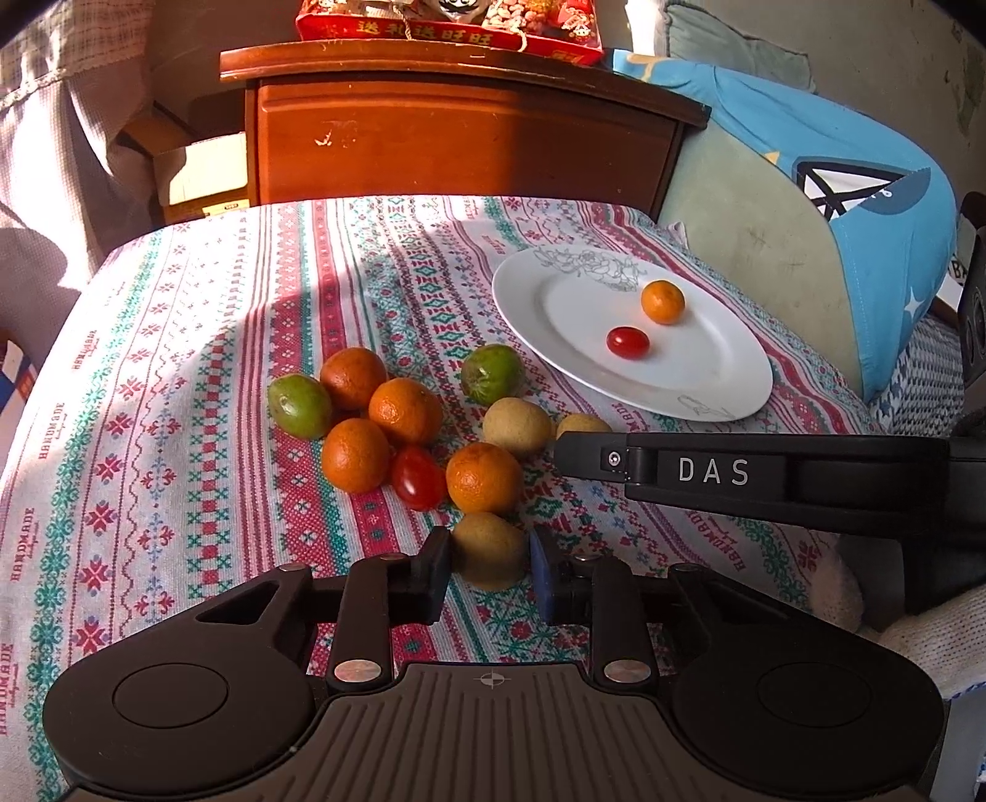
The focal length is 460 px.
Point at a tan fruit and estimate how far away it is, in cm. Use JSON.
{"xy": [489, 558], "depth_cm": 14.4}
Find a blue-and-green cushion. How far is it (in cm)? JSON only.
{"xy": [801, 204], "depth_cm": 31.0}
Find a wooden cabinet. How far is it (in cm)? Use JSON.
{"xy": [456, 136], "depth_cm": 36.5}
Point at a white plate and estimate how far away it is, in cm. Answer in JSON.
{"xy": [708, 388], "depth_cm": 26.3}
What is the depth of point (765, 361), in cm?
28.6
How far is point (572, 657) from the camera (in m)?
0.142
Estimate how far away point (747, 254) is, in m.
0.387
